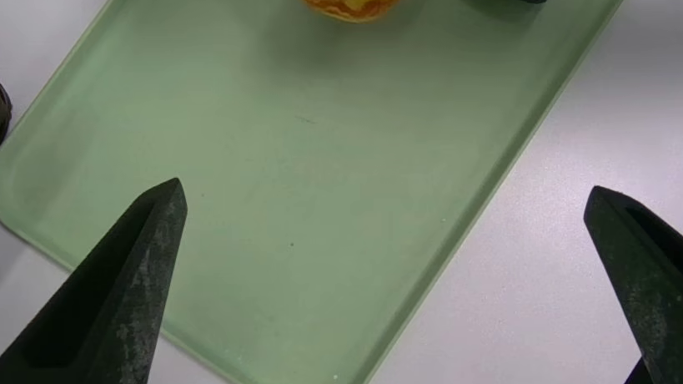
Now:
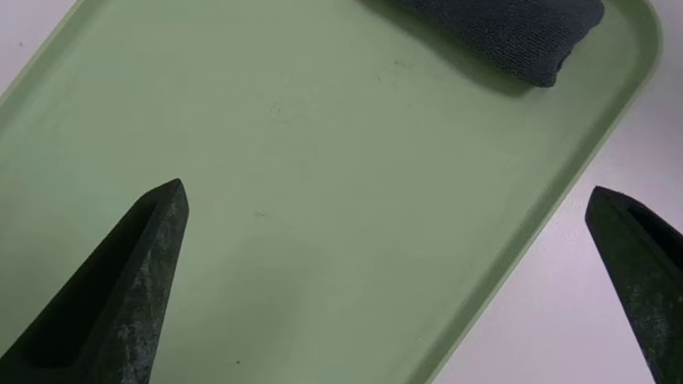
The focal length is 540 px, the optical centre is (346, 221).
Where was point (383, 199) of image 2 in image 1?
[407, 103]
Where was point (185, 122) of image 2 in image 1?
[240, 45]
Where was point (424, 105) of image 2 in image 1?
[439, 24]
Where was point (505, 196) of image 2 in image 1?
[510, 97]
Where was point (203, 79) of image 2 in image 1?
[253, 10]
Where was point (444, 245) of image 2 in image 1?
[461, 139]
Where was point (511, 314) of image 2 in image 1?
[519, 196]
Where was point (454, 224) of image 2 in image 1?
[468, 122]
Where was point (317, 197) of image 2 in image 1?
[352, 103]
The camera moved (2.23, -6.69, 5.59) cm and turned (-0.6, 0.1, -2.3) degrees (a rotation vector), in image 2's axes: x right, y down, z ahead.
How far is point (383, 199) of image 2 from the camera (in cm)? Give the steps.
Same point in image 1: (407, 103)
Lens distortion: small
With the camera's turn undone = (407, 103) rotated by (0.6, -0.1, 2.3) degrees = (411, 100)
Shift in y = 100 − 199 = -99 px
Pixels from centre = 100 − 221 = -121 px
Depth = (focal length × move down − pixels from centre × move ahead) ÷ shift = (540 × (-6.69) − (-121) × 5.59) ÷ (-99) = (-3612.6 − (-676.39)) ÷ (-99) = -2936.21 ÷ (-99) = 29.7 cm
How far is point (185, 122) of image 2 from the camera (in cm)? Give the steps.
Same point in image 1: (240, 45)
Lens distortion: small
With the camera's turn undone = (240, 45) rotated by (0.6, -0.1, 2.3) degrees = (246, 35)
Shift in y = 35 − 122 = -87 px
Pixels from centre = 35 − 221 = -186 px
Depth = (focal length × move down − pixels from centre × move ahead) ÷ shift = (540 × (-6.69) − (-186) × 5.59) ÷ (-87) = (-3612.6 − (-1039.74)) ÷ (-87) = -2572.86 ÷ (-87) = 29.6 cm
